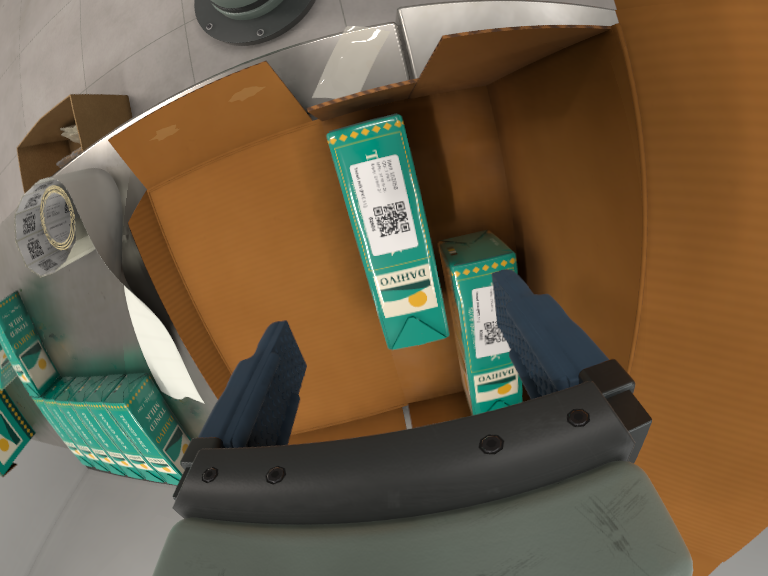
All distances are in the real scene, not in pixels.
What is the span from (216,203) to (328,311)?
173 mm

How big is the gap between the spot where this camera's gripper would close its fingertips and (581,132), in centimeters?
15.6

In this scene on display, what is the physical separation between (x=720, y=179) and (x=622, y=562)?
155 mm

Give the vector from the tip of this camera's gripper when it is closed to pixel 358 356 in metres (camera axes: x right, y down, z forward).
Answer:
(-0.036, 0.068, 0.253)

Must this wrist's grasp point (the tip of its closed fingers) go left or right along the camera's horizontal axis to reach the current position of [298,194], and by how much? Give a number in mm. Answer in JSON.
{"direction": "left", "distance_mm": 91}

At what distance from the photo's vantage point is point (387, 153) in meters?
0.24

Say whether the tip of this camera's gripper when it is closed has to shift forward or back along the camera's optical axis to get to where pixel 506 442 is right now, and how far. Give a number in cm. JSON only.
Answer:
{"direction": "back", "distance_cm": 9.9}

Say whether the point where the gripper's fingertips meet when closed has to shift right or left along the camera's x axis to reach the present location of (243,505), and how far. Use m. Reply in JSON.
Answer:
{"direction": "left", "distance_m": 0.032}

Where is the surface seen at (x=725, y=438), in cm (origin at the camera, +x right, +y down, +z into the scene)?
(21.1, 9.3, 11.3)

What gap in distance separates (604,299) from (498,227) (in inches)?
6.96

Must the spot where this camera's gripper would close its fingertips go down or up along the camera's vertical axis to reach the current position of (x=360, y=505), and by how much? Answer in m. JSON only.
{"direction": "down", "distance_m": 0.021}

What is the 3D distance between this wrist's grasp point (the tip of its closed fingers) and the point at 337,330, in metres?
0.24

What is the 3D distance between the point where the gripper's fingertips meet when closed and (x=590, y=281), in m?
0.15

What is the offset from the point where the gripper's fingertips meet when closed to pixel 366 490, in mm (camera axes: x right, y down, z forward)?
(-7, 20, -100)

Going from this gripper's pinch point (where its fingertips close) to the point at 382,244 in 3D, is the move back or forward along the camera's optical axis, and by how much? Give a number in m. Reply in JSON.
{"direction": "forward", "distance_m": 0.118}

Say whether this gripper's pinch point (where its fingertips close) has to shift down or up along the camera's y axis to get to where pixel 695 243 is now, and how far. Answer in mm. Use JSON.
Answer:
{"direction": "up", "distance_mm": 37}

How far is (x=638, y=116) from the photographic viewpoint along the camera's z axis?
0.349 feet

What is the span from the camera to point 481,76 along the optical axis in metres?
0.22

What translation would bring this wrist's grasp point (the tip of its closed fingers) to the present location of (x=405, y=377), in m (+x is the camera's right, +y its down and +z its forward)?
(0.024, 0.101, 0.275)

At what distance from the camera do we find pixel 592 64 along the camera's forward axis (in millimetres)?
121
